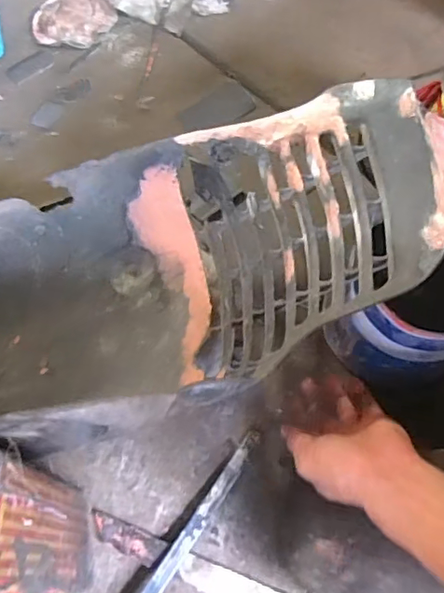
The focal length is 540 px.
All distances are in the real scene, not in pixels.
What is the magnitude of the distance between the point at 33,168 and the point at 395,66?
1.885ft

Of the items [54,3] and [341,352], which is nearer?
[341,352]

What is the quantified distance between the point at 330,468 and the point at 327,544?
3.14 inches

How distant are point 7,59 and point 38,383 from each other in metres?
0.57

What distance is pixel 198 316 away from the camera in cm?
58.9

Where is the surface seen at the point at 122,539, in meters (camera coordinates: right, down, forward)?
(-0.103, 0.248, 0.570)

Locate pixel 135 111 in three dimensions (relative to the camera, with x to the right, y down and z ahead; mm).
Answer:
(-134, -288, 809)

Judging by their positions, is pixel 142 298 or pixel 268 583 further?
pixel 142 298

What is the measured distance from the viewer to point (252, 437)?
23.96 inches

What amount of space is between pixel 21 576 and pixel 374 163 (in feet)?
1.41

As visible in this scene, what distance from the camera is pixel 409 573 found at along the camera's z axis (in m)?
0.42

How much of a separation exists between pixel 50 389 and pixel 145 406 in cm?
28.9

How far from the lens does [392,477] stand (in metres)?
0.40

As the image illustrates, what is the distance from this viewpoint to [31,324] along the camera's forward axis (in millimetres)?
662

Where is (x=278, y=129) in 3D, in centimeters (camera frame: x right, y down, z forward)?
(5.6, -16.8, 52.6)

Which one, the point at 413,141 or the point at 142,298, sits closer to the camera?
the point at 413,141

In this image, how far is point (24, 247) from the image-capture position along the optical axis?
655 millimetres

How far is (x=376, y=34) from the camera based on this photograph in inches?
33.24

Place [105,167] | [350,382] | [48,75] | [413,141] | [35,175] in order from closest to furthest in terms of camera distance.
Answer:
1. [413,141]
2. [350,382]
3. [105,167]
4. [35,175]
5. [48,75]

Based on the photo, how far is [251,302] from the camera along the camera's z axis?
55.2 cm

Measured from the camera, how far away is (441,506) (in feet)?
1.21

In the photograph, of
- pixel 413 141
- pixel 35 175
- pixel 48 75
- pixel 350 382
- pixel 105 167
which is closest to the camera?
pixel 413 141

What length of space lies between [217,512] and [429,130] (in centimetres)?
42.4
